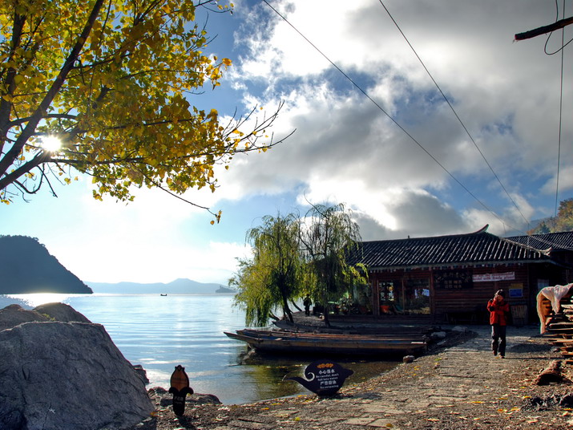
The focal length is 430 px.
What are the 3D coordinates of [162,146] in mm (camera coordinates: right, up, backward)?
(-2027, 1116, -6951)

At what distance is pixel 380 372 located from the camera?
14403mm

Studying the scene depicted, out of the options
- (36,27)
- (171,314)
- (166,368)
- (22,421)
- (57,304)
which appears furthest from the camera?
(171,314)

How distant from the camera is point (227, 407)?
791 cm

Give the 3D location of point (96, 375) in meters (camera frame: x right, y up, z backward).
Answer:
(-2.91, -2.45, -6.50)

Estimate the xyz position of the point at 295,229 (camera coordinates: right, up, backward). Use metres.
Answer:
(0.50, -0.86, -24.90)

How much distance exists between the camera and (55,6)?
6.84 metres

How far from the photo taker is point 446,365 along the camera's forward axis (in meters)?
11.4

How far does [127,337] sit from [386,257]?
23.3 m

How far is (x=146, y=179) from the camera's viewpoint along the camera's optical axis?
798cm

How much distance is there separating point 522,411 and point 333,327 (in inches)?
661

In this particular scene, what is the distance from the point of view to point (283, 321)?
81.6 ft

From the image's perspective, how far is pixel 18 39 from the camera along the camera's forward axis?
6.73m

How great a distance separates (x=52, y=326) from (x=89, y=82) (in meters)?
3.91

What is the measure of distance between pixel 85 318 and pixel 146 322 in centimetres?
4511

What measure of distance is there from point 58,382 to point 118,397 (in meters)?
0.98

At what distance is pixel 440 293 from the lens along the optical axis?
24.1 metres

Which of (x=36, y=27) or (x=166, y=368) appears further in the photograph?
(x=166, y=368)

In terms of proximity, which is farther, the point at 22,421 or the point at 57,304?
the point at 57,304

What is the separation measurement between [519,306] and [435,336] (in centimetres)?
613

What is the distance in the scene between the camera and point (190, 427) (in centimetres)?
630

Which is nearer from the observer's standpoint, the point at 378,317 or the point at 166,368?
the point at 166,368

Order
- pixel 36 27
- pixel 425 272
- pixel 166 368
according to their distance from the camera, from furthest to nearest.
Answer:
pixel 425 272 → pixel 166 368 → pixel 36 27
